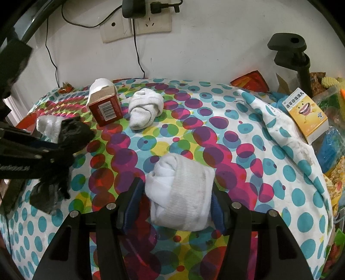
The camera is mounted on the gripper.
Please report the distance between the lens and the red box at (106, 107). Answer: The depth is 17.0cm.
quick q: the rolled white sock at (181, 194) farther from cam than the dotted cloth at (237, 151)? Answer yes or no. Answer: no
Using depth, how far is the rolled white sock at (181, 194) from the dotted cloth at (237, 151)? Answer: Somewhere around 10.0cm.
